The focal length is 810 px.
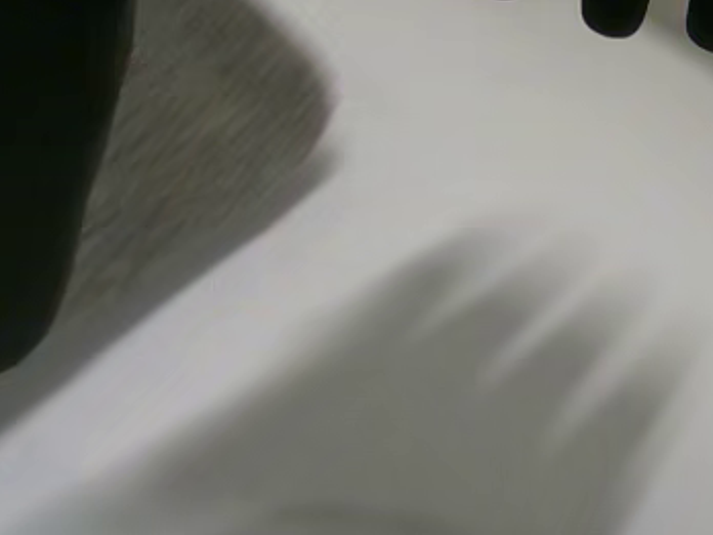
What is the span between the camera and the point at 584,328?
25.2 centimetres

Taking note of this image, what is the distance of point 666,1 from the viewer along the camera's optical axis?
578 millimetres

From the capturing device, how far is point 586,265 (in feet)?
0.925

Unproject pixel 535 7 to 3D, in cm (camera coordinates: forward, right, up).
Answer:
(50.6, 11.3, 16.3)

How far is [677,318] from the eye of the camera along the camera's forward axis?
10.87 inches

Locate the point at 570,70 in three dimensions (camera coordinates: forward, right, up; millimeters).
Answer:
(432, 116, 106)

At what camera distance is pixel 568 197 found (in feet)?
1.030

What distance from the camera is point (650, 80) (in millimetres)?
474

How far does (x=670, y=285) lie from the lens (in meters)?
0.291

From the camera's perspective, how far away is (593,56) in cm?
47.0

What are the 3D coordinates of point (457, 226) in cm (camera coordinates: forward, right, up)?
(27.3, 3.5, 1.4)

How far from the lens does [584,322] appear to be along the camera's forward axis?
25.5cm
